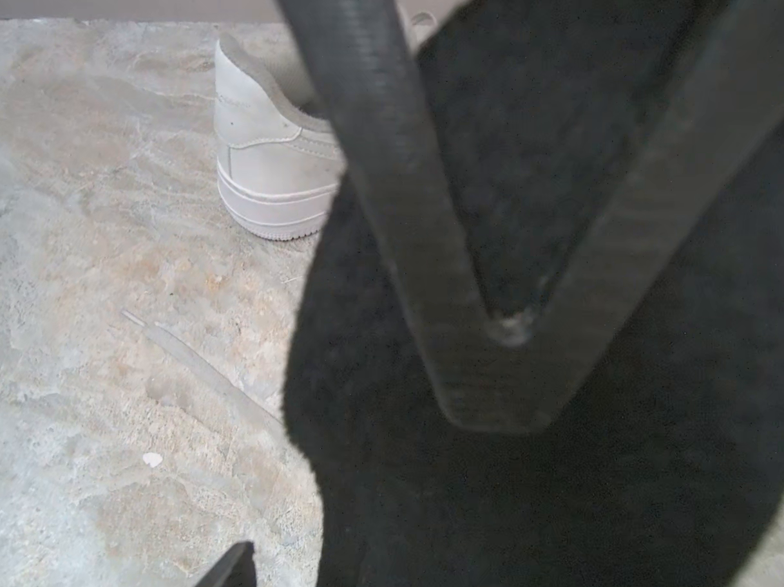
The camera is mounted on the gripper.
Input: What's the sideways correction so the jaws line up with the shoe at <279, 156>, in m? Tell me briefly.
Output: Best guess: 0.083 metres left.
Input: Looking at the wrist camera feed, what's the up/down separation between the shoe at <279, 156> and the gripper's pointing line, in m? Tell me briefly.
Output: Shift 0.049 metres up to line up.
